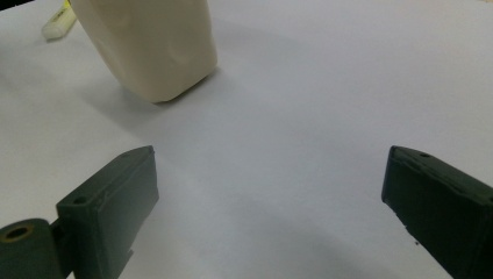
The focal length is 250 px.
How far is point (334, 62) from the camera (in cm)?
23.1
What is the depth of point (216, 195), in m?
0.154
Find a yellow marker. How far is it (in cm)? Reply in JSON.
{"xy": [58, 20], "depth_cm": 33.2}
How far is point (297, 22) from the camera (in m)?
0.289
